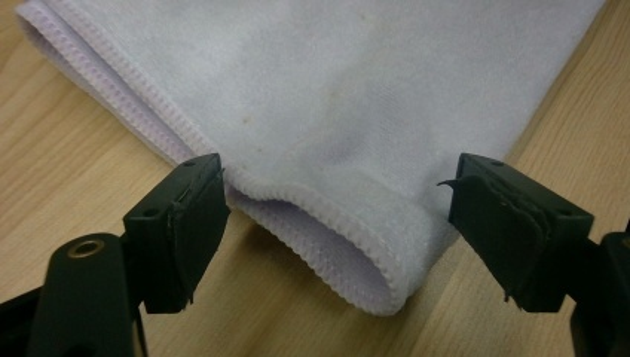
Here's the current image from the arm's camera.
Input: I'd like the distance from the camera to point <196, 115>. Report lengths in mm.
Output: 106 mm
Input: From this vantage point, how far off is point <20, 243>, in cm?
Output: 11.0 cm
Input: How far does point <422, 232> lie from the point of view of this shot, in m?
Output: 0.087 m
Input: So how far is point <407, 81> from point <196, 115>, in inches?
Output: 3.0 in
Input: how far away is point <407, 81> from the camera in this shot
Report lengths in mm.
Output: 120 mm
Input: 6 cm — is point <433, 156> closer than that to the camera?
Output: No
